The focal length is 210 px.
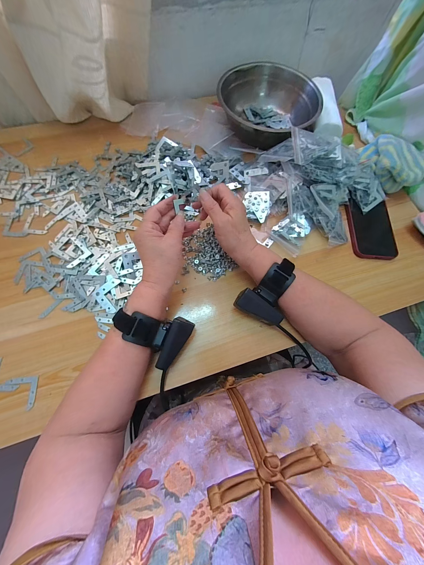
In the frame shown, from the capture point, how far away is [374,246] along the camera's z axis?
45.7cm

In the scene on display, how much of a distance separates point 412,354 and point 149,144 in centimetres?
56.3

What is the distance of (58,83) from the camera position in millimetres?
378

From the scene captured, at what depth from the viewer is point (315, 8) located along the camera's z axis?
1.426ft

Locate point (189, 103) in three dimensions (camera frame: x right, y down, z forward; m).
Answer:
(-0.054, -0.430, 0.496)

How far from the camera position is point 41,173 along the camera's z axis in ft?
1.38

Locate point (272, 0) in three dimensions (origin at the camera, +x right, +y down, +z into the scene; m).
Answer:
(0.119, -0.561, 0.411)

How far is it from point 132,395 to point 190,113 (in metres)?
0.58

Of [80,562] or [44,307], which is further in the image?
[44,307]

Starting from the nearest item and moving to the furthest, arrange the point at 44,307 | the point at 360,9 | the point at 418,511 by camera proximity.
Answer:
the point at 418,511
the point at 44,307
the point at 360,9

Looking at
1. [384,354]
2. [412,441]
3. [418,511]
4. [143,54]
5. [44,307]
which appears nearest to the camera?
[418,511]

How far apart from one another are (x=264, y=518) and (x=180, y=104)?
677 mm

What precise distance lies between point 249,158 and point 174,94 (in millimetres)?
297

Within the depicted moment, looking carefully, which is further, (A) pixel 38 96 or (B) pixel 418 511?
(A) pixel 38 96

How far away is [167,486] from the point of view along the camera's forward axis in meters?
0.14

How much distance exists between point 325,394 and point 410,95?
557mm

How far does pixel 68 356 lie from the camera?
0.31 m

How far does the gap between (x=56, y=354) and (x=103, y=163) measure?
0.37m

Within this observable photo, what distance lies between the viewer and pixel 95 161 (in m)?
0.43

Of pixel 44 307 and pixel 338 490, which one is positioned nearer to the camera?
pixel 338 490

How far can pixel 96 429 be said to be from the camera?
22.5 centimetres

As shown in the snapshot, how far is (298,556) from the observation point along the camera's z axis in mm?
109

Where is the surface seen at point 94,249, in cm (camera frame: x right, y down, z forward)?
(-20.3, -5.6, 35.6)
